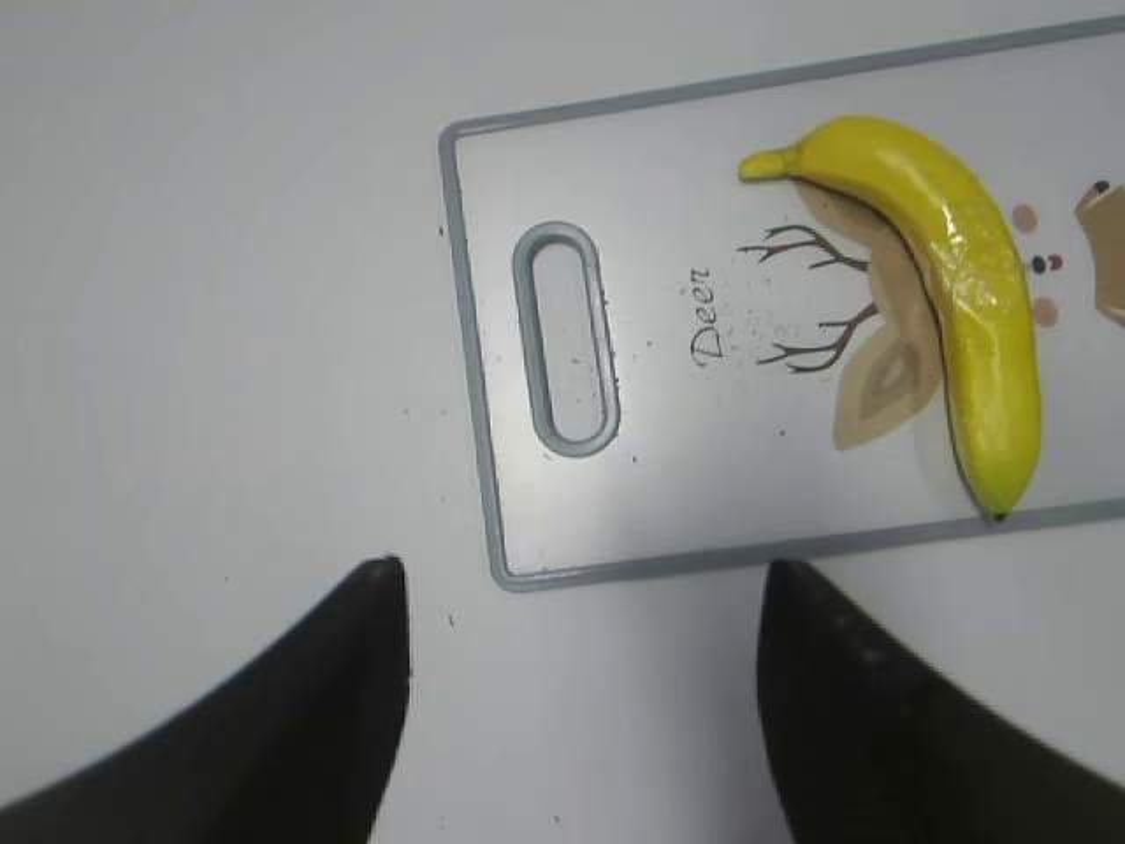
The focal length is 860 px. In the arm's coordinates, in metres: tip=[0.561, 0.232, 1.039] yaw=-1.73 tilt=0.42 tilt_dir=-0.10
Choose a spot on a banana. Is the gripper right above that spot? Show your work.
Banana: at (872, 159)
Spot straight below the gripper: (590, 504)
Error right in the image ≈ 0.117 m
Error up in the image ≈ 0.146 m
Image right, in the arm's axes = (cos(yaw), sin(yaw)) = (cos(-1.73), sin(-1.73)) = (-0.159, -0.987)
Image up, in the arm's axes = (-sin(yaw), cos(yaw)) = (0.987, -0.159)
Move = error right × image right + error up × image up = 0.117 × (-0.159, -0.987) + 0.146 × (0.987, -0.159) = (0.125, -0.139) m
Target = tip + move = (0.561, 0.232) + (0.125, -0.139) = (0.686, 0.093) m
Length of the move = √(0.125² + (-0.139)²) = 0.187 m
Lined up (within 0.02 m)? 0.187 ≥ 0.02, so no
